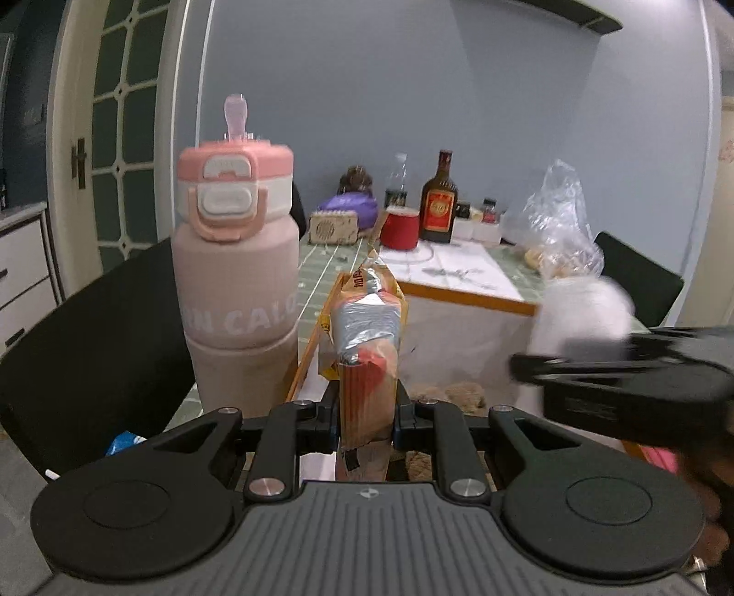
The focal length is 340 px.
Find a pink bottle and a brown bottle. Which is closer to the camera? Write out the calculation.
Pink bottle: pixel (235, 245), depth ≈ 16.0 cm
Brown bottle: pixel (439, 193), depth ≈ 83.2 cm
Depths: 16.0 < 83.2
Answer: pink bottle
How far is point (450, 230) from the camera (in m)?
0.88
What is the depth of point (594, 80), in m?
0.77
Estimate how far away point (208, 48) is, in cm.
79.4
